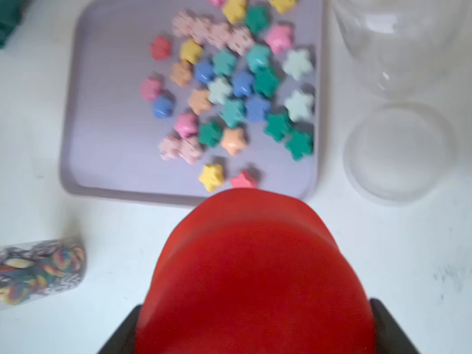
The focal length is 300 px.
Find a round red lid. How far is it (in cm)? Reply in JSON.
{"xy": [251, 269], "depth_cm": 7.4}
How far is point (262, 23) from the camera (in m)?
0.270
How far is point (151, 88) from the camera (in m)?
0.309
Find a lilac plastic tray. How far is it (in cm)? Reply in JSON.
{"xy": [110, 109], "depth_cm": 34.6}
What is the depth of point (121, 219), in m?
0.325
